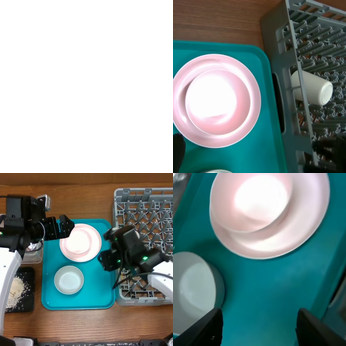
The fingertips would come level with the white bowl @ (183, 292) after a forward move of 16cm.
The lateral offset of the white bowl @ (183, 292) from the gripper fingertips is 14cm left.
